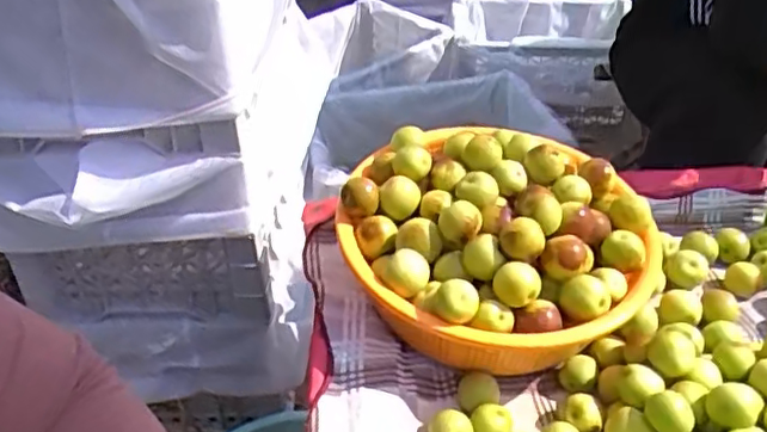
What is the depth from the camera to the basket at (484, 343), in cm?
60.8
